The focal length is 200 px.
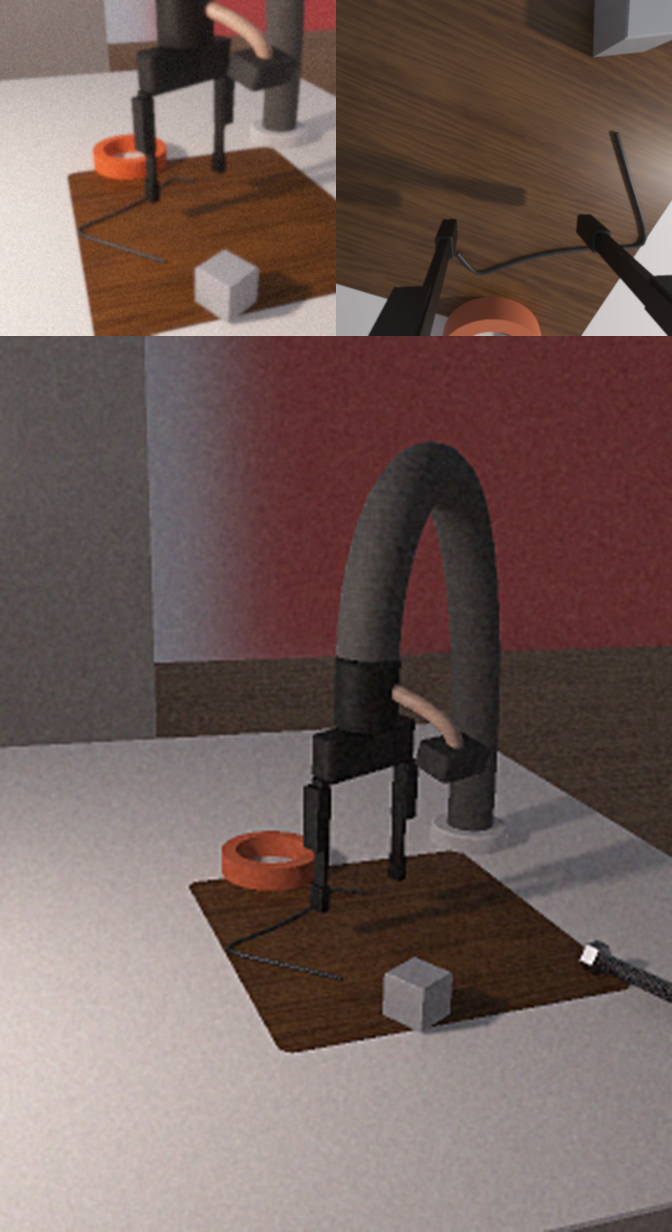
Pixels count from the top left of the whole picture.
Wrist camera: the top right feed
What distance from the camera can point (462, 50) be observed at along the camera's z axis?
0.148 meters

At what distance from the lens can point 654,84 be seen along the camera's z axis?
167mm

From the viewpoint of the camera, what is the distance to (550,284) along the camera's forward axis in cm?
20.8

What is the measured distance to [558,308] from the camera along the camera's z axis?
0.216 m

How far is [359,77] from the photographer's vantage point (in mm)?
146

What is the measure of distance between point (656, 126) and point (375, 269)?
0.287m

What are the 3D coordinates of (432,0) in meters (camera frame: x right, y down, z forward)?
(-0.052, -0.119, 0.139)

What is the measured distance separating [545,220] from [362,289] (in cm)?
19.7

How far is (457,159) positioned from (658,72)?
6.80 inches

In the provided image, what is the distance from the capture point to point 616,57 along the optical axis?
15.9 cm

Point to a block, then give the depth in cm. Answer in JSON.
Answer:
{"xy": [638, 24], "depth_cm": 12.0}

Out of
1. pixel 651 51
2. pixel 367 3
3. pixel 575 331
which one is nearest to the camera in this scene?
pixel 367 3

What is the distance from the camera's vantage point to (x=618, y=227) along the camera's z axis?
0.647ft

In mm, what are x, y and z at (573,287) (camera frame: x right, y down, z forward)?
(70, 123, 211)

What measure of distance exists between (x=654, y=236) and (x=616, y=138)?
0.356 ft

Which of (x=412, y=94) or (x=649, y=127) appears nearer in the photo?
(x=412, y=94)

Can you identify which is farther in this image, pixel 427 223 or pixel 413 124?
pixel 427 223

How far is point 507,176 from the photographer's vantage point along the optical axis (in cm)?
17.6
